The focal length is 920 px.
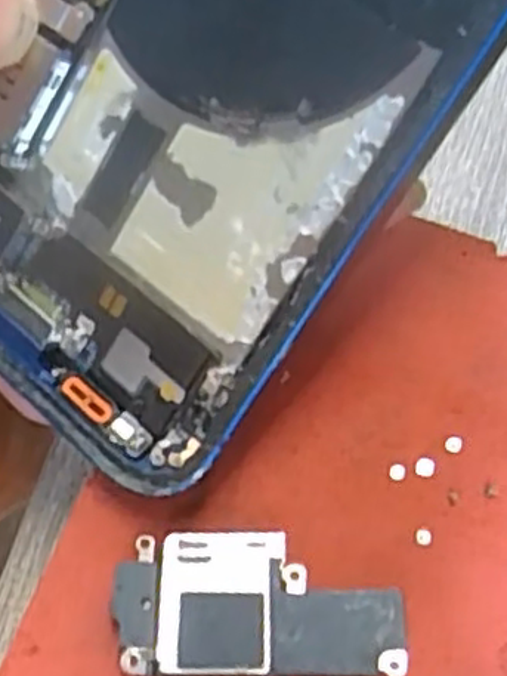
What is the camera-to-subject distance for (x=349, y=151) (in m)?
0.114

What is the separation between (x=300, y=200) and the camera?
11.8 centimetres

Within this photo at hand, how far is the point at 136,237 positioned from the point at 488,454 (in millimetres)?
59

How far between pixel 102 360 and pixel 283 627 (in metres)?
0.044

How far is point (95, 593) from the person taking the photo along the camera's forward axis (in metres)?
0.130

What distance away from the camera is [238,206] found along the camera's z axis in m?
0.121

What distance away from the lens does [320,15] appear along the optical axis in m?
0.115

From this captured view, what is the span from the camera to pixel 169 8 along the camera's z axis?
4.82 inches

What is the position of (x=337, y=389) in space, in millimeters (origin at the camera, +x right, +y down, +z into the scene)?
(12, 7, 137)

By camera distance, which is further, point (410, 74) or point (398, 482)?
point (398, 482)

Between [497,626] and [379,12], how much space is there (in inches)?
3.22

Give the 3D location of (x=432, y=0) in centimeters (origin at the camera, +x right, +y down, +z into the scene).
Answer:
(2.1, -4.0, 10.8)

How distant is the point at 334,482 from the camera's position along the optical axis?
0.134m

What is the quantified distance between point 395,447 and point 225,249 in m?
0.039

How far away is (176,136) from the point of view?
0.124 m

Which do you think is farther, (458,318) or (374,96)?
(458,318)

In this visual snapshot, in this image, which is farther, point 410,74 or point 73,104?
point 73,104

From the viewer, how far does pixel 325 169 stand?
0.116 meters

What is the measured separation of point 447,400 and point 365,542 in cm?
2.4

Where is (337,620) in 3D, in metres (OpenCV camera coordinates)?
(0.011, 0.037, 0.124)
